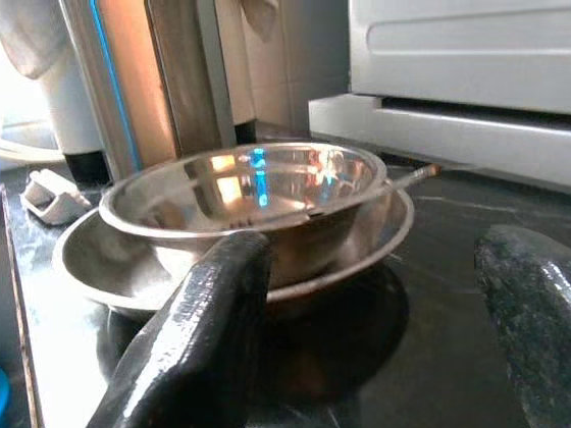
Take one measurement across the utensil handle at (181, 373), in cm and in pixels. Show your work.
Physical span ≈ 2.2 cm
Endpoints: (129, 346), (246, 407)
Span in the image = √((246 - 129)² + (407 - 346)²) = 132 px
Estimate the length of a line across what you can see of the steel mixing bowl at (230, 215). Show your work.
Physical span ≈ 11.6 cm
Endpoints: (101, 215), (355, 215)
Span in the image = 355 - 101 = 254 px
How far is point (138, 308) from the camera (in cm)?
15.0
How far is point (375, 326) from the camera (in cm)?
18.7
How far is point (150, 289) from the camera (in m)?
0.20
